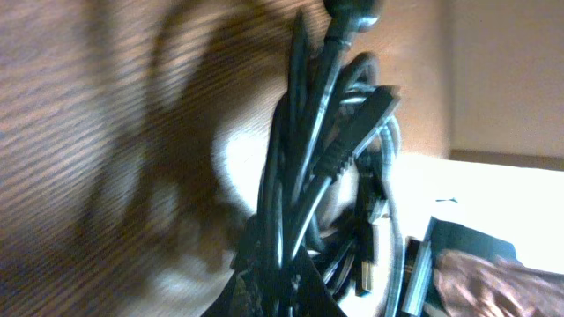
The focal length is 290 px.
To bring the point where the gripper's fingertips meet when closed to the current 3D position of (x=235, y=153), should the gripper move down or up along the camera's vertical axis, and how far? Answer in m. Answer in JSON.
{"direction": "up", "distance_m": 0.036}

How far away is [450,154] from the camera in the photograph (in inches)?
23.40

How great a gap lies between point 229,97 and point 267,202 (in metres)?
0.048

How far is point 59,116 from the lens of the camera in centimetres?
6.9

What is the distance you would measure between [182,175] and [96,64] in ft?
0.133

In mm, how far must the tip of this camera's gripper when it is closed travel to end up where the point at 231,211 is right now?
30

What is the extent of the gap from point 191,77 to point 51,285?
0.070 metres

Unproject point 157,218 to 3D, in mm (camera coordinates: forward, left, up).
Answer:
(90, 40, -19)

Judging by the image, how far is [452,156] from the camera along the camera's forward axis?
24.43 inches

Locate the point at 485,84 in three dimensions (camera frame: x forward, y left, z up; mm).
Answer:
(533, -381, 141)

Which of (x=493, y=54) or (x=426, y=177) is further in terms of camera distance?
(x=493, y=54)

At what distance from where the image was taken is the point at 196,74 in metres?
0.098

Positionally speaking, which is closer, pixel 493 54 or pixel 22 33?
pixel 22 33

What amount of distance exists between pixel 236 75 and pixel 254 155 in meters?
0.034

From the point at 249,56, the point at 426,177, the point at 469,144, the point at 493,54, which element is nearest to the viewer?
the point at 249,56

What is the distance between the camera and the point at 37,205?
2.63 inches

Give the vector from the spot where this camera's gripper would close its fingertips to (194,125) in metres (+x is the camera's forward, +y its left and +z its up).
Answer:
(0.003, 0.029, 0.045)

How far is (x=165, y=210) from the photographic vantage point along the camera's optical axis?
9.2 centimetres

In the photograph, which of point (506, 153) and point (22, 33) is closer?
point (22, 33)

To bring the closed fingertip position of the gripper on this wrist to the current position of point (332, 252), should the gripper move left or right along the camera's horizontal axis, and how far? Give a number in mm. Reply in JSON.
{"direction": "right", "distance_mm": 23}

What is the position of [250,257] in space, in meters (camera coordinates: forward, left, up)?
(0.081, 0.009, -0.028)

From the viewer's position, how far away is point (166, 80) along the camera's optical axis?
0.090 metres

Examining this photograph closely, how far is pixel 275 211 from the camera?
84 mm

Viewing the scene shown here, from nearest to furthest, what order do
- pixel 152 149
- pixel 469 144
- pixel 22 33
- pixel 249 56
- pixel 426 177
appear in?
pixel 22 33, pixel 152 149, pixel 249 56, pixel 426 177, pixel 469 144

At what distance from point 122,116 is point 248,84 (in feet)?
0.172

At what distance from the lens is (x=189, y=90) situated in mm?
97

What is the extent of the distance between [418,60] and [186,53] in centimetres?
31.3
